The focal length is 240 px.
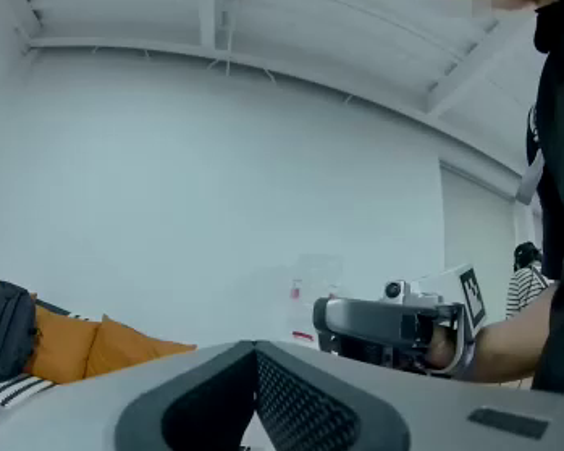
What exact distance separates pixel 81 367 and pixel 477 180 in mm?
3599

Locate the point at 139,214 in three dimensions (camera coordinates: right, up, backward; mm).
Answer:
(-911, 74, -1405)

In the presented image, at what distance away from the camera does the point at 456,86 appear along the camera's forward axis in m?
1.594

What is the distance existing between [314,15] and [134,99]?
59.07 inches

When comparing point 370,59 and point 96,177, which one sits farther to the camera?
point 370,59

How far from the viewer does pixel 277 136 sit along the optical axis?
5.845 ft

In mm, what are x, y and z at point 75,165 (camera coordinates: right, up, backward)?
(-1468, 438, -1358)

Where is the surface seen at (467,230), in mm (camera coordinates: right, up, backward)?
(1798, -46, -2099)

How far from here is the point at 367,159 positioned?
6.333 ft

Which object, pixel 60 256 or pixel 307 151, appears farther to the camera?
pixel 307 151

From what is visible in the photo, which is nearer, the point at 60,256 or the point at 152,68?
the point at 60,256

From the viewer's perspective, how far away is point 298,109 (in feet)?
6.199

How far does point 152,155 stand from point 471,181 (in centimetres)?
300.4

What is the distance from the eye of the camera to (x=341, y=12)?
1.383 metres

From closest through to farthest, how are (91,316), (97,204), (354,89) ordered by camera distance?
1. (91,316)
2. (97,204)
3. (354,89)

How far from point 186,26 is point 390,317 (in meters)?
2.356

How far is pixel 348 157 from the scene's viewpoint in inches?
74.23

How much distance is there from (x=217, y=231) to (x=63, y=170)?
4.068ft

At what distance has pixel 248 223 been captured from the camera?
1561mm

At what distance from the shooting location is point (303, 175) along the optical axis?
1.750 metres

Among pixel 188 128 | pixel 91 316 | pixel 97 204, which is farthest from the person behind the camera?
pixel 188 128

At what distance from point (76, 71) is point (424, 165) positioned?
3.278 metres

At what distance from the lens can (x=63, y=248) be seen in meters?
1.213
